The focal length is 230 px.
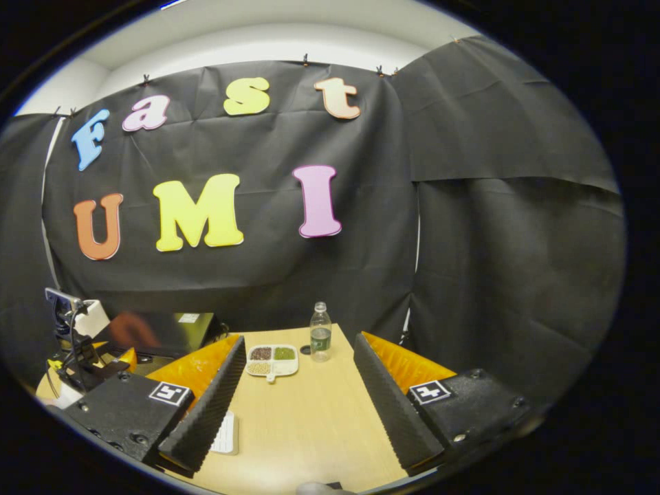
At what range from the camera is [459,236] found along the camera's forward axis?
70.8 centimetres

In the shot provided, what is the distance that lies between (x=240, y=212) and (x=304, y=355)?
0.59 meters

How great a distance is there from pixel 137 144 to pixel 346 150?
0.87 meters

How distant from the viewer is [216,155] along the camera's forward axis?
26.49 inches

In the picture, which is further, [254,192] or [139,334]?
[254,192]

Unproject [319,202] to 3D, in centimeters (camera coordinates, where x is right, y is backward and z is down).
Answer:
(-3.6, -79.4, -18.6)

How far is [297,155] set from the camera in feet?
2.49

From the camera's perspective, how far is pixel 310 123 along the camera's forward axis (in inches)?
29.16

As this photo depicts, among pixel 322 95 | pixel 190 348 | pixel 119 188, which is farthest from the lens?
pixel 322 95

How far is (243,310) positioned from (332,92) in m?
1.11

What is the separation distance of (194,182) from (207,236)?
0.24 m

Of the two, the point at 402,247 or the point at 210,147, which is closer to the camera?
the point at 210,147

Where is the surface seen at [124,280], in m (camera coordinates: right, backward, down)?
(-0.799, -0.577, 0.146)

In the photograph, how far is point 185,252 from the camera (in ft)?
2.25

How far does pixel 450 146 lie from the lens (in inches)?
25.54

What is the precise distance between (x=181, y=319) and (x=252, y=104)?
907 mm

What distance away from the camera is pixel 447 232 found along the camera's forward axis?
2.506 ft

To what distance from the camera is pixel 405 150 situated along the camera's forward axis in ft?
2.80

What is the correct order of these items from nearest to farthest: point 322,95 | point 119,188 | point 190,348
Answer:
point 190,348 → point 119,188 → point 322,95

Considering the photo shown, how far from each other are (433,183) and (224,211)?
32.13 inches

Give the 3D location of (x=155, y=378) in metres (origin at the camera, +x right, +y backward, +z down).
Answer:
(-0.080, -0.062, 0.073)

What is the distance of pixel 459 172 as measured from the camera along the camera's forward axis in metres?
0.64

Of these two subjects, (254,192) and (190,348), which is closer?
(190,348)
